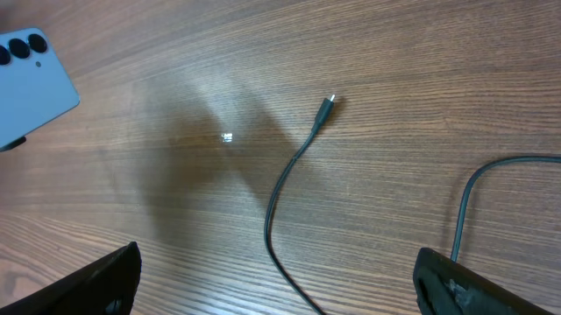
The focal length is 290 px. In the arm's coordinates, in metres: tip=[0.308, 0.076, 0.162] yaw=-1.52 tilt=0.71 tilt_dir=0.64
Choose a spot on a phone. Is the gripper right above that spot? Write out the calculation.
Phone: at (39, 95)
Going straight down, the gripper lands at: (364, 223)
Error right in the image ≈ -0.229 m
Error up in the image ≈ 0.102 m
Image right, in the arm's axes = (cos(yaw), sin(yaw)) = (cos(-1.52), sin(-1.52)) = (0.051, -0.999)
Image up, in the arm's axes = (-sin(yaw), cos(yaw)) = (0.999, 0.051)
Move = error right × image right + error up × image up = -0.229 × (0.051, -0.999) + 0.102 × (0.999, 0.051) = (0.090, 0.234) m
New position = tip + move = (0.308, 0.076) + (0.090, 0.234) = (0.398, 0.310) m
Length of the move = √(0.090² + 0.234²) = 0.251 m
Lined up (within 0.02 m)? 0.251 ≥ 0.02, so no
